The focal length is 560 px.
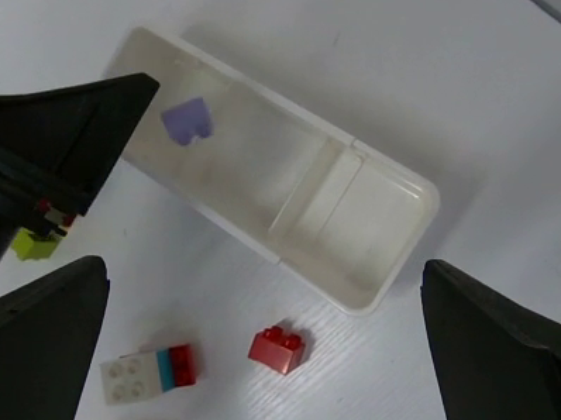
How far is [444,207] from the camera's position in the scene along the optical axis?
0.398 m

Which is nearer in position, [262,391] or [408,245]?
[408,245]

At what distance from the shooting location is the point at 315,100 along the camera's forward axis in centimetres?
43.6

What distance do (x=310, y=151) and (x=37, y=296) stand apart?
1.086 ft

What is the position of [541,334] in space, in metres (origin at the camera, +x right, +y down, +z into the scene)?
(0.044, 0.021, 0.092)

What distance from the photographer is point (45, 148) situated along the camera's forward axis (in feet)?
0.903

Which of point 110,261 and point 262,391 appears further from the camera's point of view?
point 110,261

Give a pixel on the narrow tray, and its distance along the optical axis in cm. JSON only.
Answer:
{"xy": [370, 234], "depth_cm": 41.2}

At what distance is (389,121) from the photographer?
0.416 meters

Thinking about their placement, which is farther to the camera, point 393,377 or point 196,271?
point 196,271

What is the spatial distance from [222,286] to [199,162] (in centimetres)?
10.3

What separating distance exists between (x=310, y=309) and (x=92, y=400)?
213 mm

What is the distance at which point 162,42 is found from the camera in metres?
0.428

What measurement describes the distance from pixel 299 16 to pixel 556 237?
0.842ft

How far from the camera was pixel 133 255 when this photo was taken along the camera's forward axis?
18.76 inches

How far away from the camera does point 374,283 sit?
1.332ft

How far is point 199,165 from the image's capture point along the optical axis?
455 mm

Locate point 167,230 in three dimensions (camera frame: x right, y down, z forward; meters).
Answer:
(-0.096, 0.017, 0.468)
